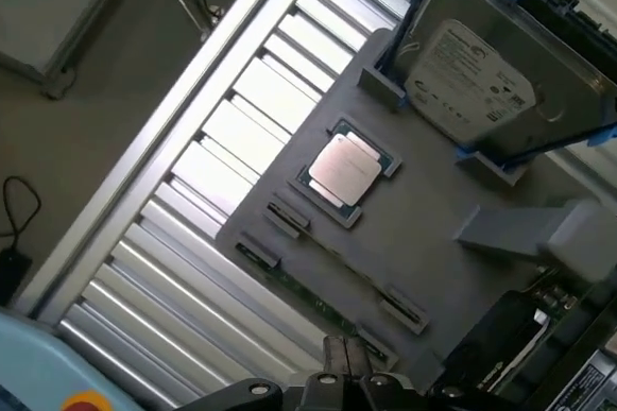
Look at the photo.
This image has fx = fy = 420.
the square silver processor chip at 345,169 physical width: 4.2cm
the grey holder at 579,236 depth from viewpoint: 17.5cm
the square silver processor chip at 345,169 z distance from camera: 29.8cm
